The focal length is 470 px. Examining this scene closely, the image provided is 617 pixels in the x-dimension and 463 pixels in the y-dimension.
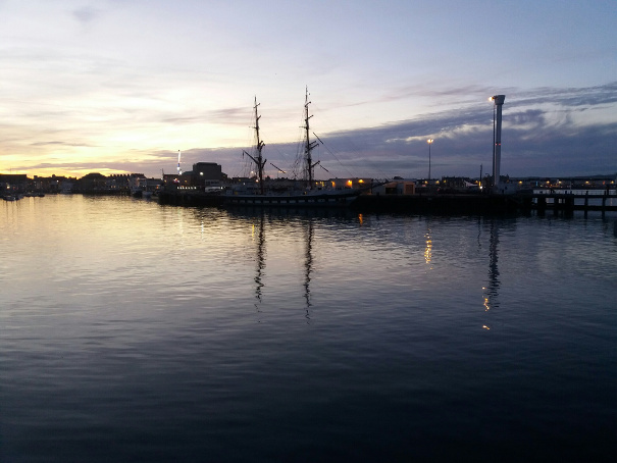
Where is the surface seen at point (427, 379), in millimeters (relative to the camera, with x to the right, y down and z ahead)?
(3215, 3998, 12570)

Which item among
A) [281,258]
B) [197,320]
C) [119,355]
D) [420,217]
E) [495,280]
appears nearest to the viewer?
[119,355]

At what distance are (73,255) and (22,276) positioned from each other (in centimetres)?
867

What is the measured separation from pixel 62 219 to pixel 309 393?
7573 cm

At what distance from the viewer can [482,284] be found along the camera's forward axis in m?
25.2

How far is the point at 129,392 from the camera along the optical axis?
11750mm

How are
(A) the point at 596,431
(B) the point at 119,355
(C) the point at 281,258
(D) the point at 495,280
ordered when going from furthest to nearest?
(C) the point at 281,258, (D) the point at 495,280, (B) the point at 119,355, (A) the point at 596,431

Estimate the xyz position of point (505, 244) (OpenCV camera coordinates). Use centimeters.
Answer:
(1801, 117, 4269)

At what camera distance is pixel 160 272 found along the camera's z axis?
93.6ft

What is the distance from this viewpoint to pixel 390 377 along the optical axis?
502 inches

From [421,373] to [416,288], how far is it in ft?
37.1

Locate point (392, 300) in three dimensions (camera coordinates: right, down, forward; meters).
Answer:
(3.84, 3.16, 21.41)

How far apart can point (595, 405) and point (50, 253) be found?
37390 mm

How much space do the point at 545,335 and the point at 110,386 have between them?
46.5 ft

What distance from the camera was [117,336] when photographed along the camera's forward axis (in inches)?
642

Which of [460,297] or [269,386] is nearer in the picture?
[269,386]

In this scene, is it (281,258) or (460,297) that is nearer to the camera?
(460,297)

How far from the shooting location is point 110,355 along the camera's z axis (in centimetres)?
1435

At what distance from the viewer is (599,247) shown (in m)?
41.0

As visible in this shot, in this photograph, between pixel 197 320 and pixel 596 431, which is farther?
pixel 197 320

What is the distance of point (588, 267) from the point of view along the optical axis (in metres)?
30.5

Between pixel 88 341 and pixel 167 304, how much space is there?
5.16 meters

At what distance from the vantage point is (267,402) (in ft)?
36.9
